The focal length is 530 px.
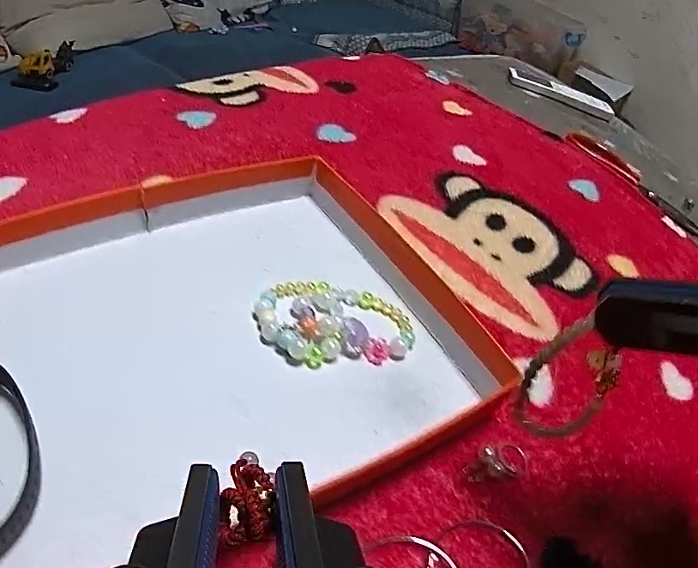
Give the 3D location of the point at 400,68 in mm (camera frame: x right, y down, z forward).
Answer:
(68, -254, 586)

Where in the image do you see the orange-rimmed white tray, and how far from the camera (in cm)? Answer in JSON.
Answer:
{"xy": [78, 208], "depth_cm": 25.8}

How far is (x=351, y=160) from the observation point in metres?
0.398

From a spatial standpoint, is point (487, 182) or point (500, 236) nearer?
point (500, 236)

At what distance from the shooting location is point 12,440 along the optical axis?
0.181m

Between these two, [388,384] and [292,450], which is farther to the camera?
[388,384]

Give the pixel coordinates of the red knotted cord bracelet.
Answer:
(247, 504)

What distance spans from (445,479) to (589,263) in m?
0.224

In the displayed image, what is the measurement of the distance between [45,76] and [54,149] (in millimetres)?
1104

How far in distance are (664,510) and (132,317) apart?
0.990ft

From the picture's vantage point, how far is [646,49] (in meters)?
1.594

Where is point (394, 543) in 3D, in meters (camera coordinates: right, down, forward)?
(0.022, 0.105, 0.198)

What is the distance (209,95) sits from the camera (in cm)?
44.6

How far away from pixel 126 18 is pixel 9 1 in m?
0.397

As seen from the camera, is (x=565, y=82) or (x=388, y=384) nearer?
(x=388, y=384)

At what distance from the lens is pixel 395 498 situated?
0.213 m

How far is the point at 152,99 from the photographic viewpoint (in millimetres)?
425

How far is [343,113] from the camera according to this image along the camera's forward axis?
45.9cm

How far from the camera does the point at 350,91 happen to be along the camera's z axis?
50.2cm
